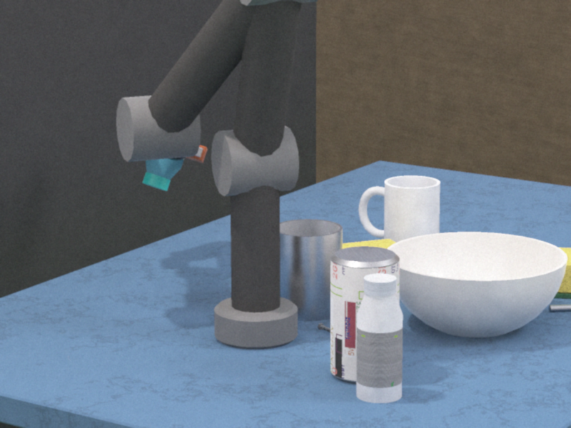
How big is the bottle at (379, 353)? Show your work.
Actual size: about 12.0 cm
Endpoints: (379, 274), (379, 402)
Size in pixels = 402 - 274 = 128 px
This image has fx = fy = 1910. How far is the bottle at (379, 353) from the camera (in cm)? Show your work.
Depth = focal length * actual size / size in pixels = 1910 * 12.0 / 128 = 179.1 cm
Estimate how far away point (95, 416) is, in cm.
174.9
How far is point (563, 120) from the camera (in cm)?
531.7
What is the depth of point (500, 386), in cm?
182.2
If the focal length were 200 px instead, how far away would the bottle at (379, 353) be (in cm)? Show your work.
Depth = focal length * actual size / size in pixels = 200 * 12.0 / 128 = 18.8 cm
